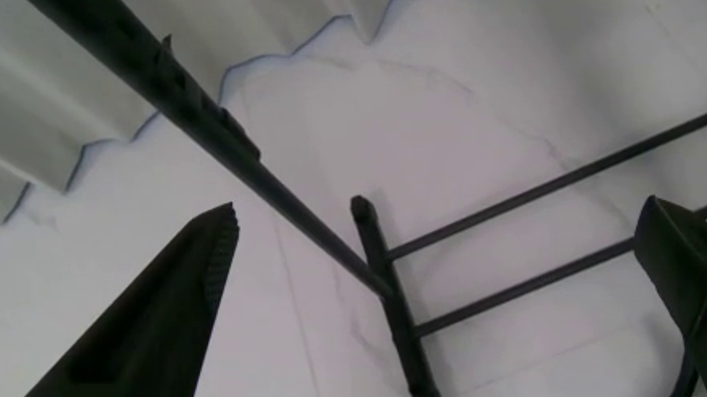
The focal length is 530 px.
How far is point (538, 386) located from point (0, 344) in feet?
3.529

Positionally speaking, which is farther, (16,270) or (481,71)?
(16,270)

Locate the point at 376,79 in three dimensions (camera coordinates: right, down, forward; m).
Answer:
(0.052, -0.240, 1.069)

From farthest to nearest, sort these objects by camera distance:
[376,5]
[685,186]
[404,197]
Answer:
[376,5], [404,197], [685,186]

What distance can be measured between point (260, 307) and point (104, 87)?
0.567 m

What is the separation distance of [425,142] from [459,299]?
11.99 inches

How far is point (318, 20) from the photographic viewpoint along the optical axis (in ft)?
3.671

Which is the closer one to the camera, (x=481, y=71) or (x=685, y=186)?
(x=685, y=186)

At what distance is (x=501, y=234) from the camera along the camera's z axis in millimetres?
839

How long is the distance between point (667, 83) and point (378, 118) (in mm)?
514

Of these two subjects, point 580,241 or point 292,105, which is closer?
point 580,241

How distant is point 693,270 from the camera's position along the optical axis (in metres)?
0.144

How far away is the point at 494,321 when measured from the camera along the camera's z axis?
31.06 inches

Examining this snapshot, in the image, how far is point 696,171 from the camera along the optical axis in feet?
2.517

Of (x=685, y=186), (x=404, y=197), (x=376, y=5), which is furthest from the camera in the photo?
(x=376, y=5)

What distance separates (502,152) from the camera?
2.955ft

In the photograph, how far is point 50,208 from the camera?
1.236 meters

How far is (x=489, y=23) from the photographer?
3.389 feet

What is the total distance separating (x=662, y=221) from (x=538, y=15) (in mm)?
950

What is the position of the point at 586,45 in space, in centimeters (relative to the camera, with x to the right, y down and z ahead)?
(43.0, -28.1, 93.4)

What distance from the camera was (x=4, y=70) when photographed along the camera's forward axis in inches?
40.88

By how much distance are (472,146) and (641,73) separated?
31.6 centimetres

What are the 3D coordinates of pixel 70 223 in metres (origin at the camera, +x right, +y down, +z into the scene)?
(-0.622, 0.057, 1.197)
